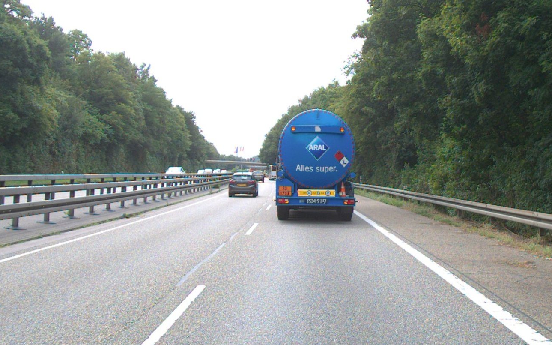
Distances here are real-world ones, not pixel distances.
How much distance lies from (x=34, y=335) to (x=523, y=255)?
9.58 meters

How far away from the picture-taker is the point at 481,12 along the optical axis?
21035mm

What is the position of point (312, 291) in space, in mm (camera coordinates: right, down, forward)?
(482, 1475, 8964)

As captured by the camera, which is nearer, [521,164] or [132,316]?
[132,316]

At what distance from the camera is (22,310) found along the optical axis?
790 cm

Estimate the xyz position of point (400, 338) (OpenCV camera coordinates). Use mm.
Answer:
(1178, 1496, 6476)

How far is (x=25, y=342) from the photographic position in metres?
6.37

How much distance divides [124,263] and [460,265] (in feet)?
18.5

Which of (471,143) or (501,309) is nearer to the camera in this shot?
(501,309)

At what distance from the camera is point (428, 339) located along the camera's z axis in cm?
643

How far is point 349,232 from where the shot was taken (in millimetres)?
18085

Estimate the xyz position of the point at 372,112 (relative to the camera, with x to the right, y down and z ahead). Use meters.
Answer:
(7.72, -4.62, 55.10)

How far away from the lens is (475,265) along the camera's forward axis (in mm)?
11635

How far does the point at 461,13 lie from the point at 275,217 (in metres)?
9.02

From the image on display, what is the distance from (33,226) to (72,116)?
5878 centimetres

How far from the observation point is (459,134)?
1159 inches

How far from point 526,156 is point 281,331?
19040mm

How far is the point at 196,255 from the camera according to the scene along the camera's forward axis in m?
12.8

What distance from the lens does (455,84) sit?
2440cm

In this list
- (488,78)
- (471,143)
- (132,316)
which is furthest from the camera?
(471,143)

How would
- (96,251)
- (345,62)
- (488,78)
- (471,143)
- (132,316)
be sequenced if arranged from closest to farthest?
(132,316) → (96,251) → (488,78) → (471,143) → (345,62)

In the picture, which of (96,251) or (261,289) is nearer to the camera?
(261,289)

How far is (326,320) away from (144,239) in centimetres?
929
